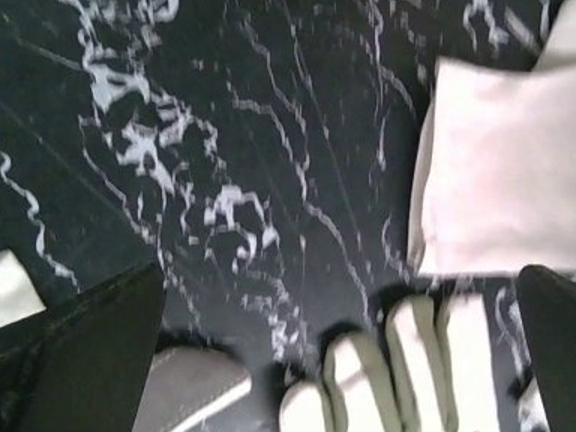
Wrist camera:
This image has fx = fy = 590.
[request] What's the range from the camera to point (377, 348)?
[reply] 34cm
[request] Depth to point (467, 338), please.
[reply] 34cm
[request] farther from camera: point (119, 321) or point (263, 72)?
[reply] Point (263, 72)
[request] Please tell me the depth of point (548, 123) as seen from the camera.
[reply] 35cm
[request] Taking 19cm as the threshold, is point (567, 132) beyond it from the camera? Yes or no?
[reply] Yes
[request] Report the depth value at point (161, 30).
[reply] 31cm
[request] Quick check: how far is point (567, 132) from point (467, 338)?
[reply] 14cm
